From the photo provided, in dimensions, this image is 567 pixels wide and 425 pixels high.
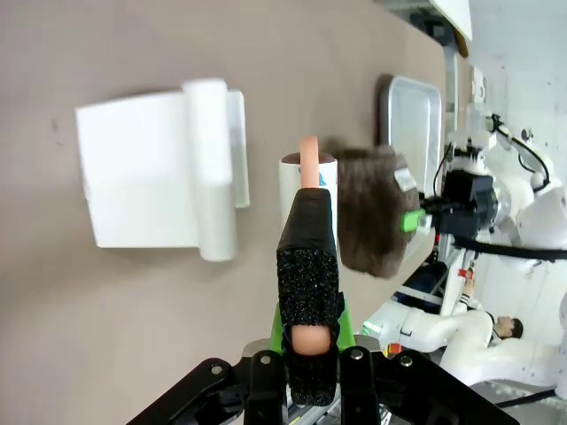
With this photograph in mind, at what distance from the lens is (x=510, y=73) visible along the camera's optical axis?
246.5 cm

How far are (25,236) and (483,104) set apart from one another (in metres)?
2.253

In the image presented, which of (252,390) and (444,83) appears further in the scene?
(444,83)

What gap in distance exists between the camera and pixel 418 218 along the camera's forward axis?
14.92 inches

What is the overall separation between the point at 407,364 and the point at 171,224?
0.559 feet

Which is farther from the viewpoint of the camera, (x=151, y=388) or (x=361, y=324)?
(x=361, y=324)

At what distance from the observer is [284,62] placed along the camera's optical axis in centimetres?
32.2

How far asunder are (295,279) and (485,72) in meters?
3.675

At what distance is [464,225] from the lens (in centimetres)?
37.6

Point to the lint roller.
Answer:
(307, 170)

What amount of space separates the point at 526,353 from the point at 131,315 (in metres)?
0.927

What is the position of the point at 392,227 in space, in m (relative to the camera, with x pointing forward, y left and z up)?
(0.379, -0.133, -0.012)

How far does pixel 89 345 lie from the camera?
0.728ft

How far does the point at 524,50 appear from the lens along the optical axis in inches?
88.92

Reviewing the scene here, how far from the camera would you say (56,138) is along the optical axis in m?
0.179

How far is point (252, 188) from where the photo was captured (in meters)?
0.328

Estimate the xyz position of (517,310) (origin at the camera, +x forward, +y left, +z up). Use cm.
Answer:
(290.1, -269.5, -106.9)

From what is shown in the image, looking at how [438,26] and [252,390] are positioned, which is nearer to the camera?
[252,390]
